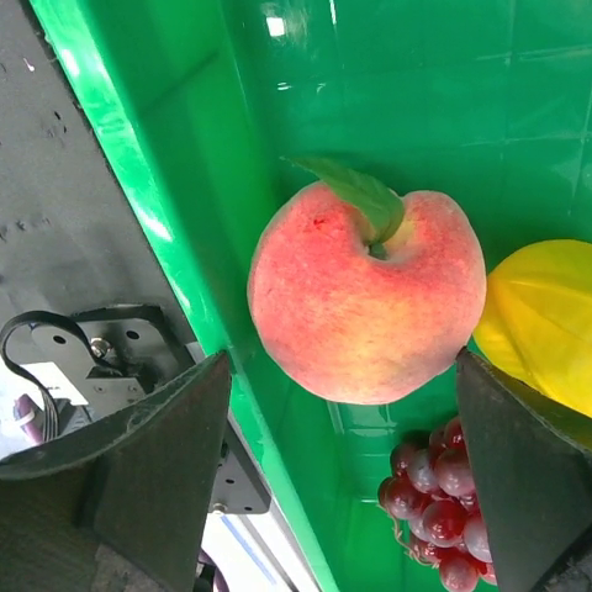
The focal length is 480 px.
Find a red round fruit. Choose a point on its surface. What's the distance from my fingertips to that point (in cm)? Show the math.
Where the fingertips would meet: pixel (341, 364), depth ≈ 14.9 cm
Red round fruit: pixel (458, 574), depth ≈ 23.9 cm
Ahead = object depth - fingertip depth = 23.9 - 14.9 = 9.0 cm
Right of the fingertips ≈ 5.7 cm
Down from the fingertips ≈ 11.8 cm
Straight-line distance = √(ahead² + right² + down²) = √(9.0² + 5.7² + 11.8²) = 15.9 cm
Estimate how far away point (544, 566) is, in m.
0.083
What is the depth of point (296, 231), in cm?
13.1
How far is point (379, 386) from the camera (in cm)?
13.3
